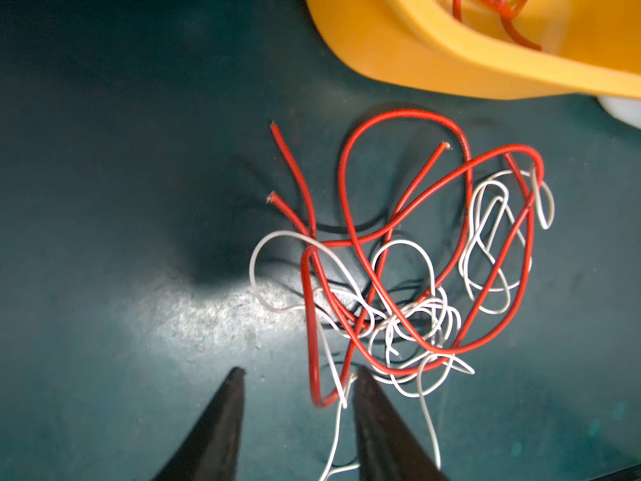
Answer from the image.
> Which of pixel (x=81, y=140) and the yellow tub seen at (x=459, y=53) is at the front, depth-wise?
The yellow tub seen at (x=459, y=53).
